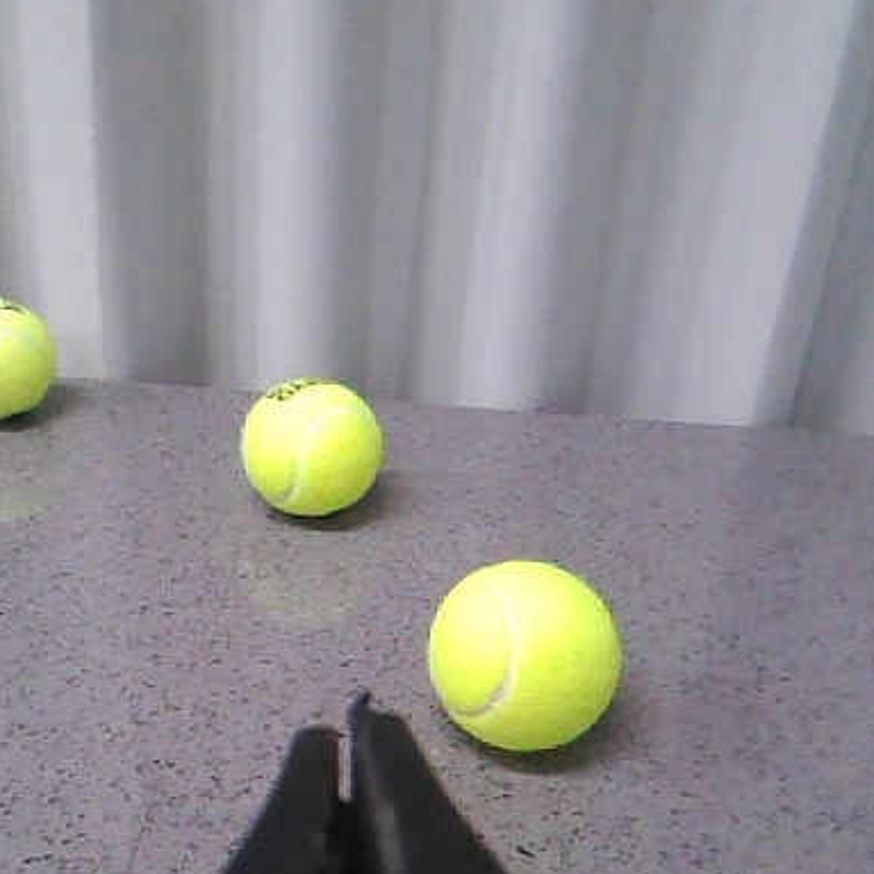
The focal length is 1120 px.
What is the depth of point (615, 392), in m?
0.703
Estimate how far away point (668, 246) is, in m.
0.656
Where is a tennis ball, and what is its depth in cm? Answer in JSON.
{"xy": [524, 636], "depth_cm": 36.9}
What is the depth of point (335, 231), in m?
0.646
